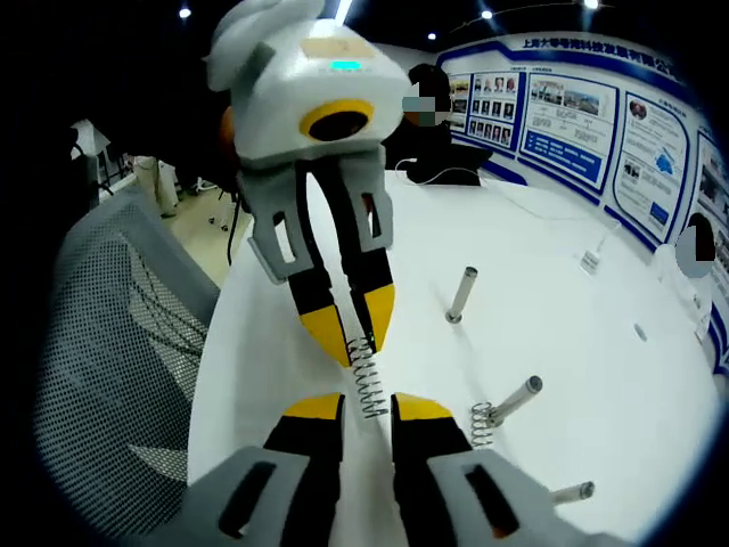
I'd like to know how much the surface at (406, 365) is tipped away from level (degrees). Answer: 0
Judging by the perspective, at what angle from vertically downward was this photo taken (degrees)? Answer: 52
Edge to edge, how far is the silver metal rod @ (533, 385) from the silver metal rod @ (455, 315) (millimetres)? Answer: 95
